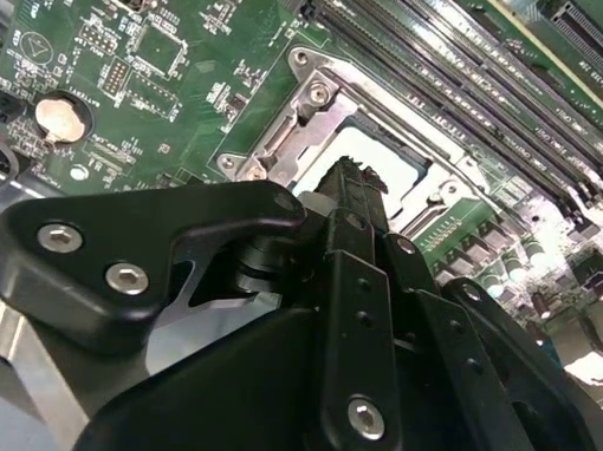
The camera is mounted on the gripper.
- closer to camera (the chip at pixel <350, 146> vs point <323, 304>): Point <323, 304>
- depth of point <198, 131>: 19.7 cm
- point <487, 273> z distance from camera: 22.8 cm
- viewer distance to point <33, 325>: 7.0 cm
- how much farther point <602, 191> is than point <51, 291>: 11.7 cm
- distance from camera to point <514, 118>: 17.6 cm
